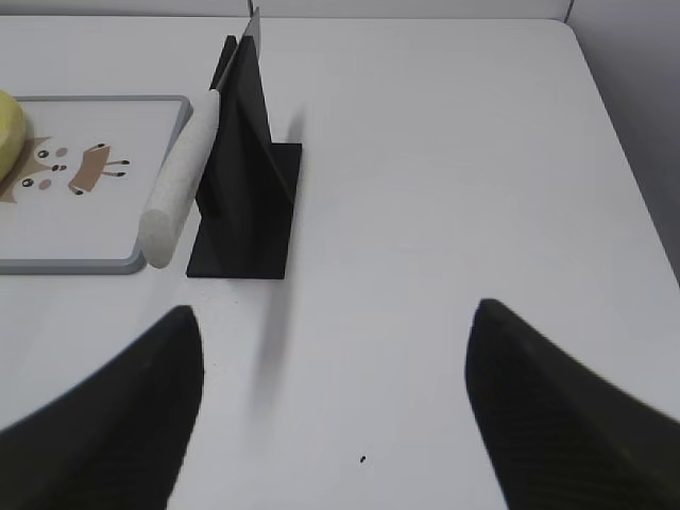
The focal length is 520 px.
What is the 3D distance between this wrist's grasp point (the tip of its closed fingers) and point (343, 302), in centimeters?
28.0

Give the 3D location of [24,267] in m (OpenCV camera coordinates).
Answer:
(-0.254, 0.025, 0.421)

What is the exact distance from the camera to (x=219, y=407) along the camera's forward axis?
352 mm

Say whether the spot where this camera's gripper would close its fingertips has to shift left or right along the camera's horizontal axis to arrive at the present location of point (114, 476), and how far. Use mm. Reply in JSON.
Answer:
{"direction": "left", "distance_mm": 32}

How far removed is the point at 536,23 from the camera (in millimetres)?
635

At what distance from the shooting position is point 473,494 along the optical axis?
12.41 inches

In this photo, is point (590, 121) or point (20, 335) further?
point (590, 121)

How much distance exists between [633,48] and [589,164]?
8.41 inches

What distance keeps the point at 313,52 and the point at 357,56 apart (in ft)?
0.169

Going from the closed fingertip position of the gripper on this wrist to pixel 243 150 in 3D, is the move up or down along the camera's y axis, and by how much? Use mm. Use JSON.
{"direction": "up", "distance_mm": 89}

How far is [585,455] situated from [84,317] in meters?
0.401

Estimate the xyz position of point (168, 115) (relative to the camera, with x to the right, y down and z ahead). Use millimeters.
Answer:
(-178, -123, 536)

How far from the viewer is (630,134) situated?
64.2 centimetres

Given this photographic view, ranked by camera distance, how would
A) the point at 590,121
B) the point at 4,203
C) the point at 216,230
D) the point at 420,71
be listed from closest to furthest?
the point at 216,230 → the point at 4,203 → the point at 590,121 → the point at 420,71

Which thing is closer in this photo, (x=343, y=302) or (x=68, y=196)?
(x=343, y=302)

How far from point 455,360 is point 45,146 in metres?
0.432

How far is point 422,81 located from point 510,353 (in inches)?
20.24

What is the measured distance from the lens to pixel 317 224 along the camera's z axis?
0.448 metres

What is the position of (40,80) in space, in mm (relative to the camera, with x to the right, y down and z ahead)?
(-335, -173, 586)

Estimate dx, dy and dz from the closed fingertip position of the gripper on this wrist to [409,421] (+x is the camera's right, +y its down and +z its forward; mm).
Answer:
(45, 96, 222)

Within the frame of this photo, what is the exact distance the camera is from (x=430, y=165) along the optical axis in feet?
1.606

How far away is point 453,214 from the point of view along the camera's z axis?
0.451m

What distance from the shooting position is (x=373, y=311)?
0.393 meters

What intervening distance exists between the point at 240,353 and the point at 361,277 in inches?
4.28

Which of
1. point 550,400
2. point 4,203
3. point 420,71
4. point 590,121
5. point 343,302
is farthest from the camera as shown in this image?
point 420,71

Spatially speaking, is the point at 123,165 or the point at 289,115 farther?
the point at 289,115

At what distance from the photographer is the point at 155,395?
9.3 centimetres
